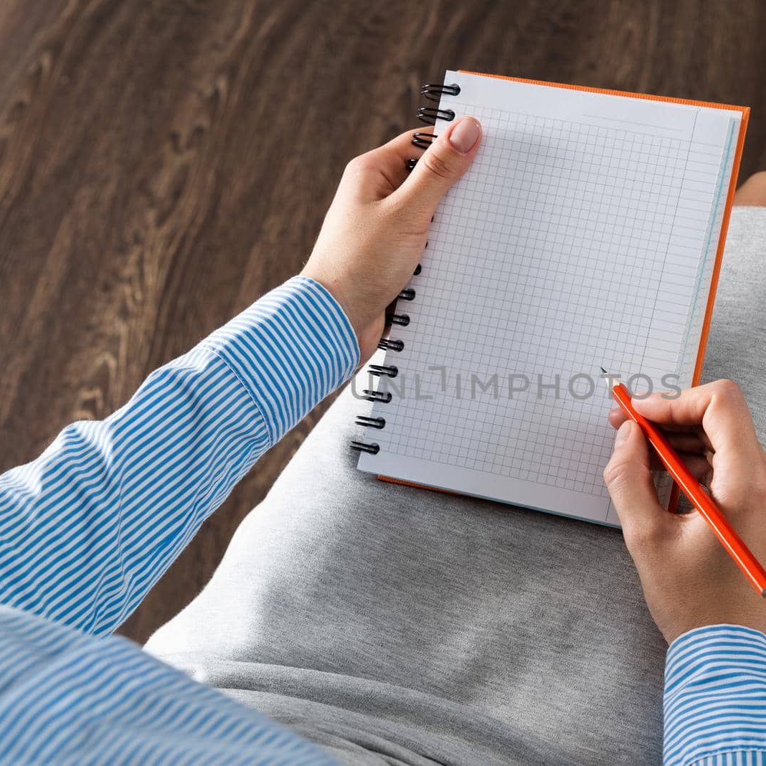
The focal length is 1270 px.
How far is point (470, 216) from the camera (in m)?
0.663
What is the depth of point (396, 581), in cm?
62.7
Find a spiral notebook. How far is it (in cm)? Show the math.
Pixel: (551, 288)
Edges: (447, 488), (650, 95)
Span in the image = √((650 − 447)² + (488 − 95)²) = 442 px
Real span ≈ 22.6 cm
Distance from the camera = focal length × real span / span in the image = 1270 × 22.6 / 442 = 64.9 cm
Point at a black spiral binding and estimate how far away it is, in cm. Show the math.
Pixel: (409, 292)
Edges: (368, 451), (440, 82)
Span in the image = √((440 − 368)² + (451 − 82)²) = 376 px
Real span ≈ 19.6 cm
Distance from the camera = focal length × real span / span in the image = 1270 × 19.6 / 376 = 66.2 cm
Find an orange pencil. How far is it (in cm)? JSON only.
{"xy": [695, 493], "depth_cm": 57.1}
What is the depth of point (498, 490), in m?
0.641
